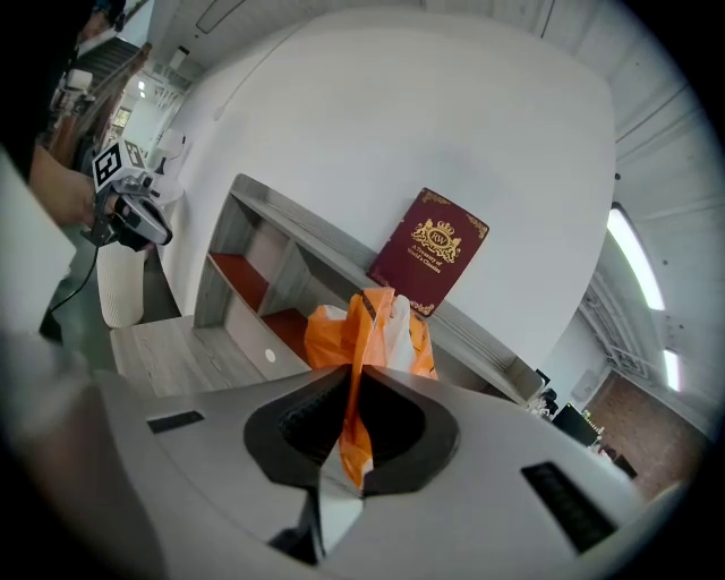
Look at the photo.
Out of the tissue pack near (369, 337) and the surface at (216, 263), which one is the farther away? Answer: The more distant is the surface at (216, 263).
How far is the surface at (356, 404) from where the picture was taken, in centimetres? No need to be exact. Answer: I'd estimate 10 cm.
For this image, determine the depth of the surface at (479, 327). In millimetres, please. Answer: That's 335 mm.
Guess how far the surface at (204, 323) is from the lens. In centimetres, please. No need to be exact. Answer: Maybe 55 cm.
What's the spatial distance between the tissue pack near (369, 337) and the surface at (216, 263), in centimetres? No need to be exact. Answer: approx 55 cm
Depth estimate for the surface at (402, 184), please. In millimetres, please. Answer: The surface at (402, 184) sits about 372 mm away.
